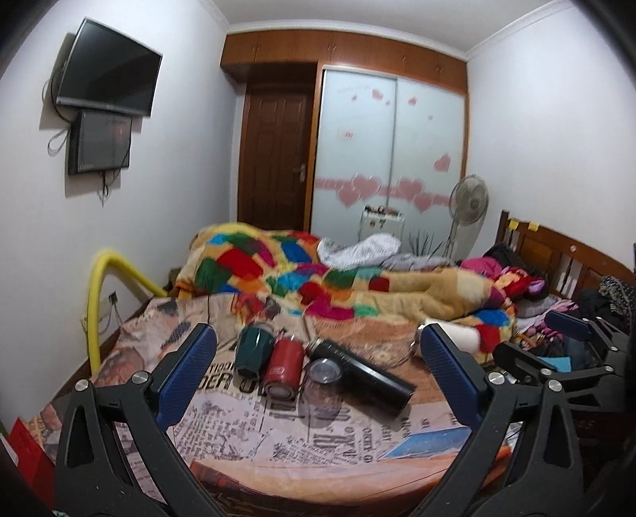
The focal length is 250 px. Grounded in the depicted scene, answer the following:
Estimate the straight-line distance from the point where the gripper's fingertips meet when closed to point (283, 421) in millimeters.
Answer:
299

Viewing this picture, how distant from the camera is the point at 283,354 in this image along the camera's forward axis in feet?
1.30

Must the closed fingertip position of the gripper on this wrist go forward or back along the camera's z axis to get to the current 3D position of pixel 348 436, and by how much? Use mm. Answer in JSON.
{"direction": "forward", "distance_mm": 167}

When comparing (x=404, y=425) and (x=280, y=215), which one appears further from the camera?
(x=280, y=215)

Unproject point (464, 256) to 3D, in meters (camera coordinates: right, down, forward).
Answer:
(1.419, 0.000, 2.078)

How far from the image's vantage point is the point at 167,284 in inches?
62.92

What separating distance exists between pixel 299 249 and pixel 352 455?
983 mm

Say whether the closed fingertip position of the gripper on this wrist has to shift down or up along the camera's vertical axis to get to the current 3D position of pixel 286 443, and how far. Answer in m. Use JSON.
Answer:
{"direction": "down", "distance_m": 0.242}

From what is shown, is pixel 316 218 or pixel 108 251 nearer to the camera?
pixel 108 251

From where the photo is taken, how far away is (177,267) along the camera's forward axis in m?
1.75

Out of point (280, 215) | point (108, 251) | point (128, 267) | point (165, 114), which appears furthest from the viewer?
point (280, 215)

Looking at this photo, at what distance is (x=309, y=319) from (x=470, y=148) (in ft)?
7.70

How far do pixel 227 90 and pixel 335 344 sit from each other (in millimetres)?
2825

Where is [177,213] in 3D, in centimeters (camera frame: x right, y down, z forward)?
(-111.7, -33.8, 169.1)

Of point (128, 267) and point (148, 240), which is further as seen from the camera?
point (148, 240)

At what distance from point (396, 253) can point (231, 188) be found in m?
2.36

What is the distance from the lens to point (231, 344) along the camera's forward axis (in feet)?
1.61

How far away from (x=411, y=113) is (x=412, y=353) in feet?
7.39

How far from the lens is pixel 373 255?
1116mm

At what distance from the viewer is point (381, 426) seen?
315mm

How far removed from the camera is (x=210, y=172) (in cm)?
219.4

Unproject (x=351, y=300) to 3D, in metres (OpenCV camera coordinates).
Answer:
(0.116, 0.155, 0.848)

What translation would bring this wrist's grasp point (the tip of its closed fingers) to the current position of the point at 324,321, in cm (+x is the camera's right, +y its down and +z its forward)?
(1.9, 15.7, 56.9)

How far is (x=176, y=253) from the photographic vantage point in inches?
68.26

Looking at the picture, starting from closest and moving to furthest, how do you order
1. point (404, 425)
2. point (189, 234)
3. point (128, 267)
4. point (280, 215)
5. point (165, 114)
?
1. point (404, 425)
2. point (128, 267)
3. point (165, 114)
4. point (189, 234)
5. point (280, 215)

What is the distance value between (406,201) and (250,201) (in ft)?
5.98

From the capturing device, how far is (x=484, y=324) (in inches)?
26.46
